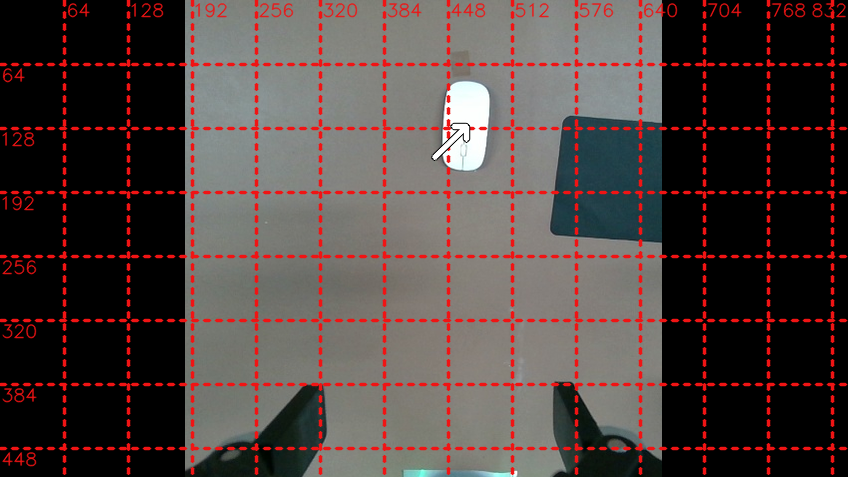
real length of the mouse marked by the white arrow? 11.4 centimeters
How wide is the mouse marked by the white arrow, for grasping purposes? 6.0 centimeters
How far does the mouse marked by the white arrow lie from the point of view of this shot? 50.8 centimeters
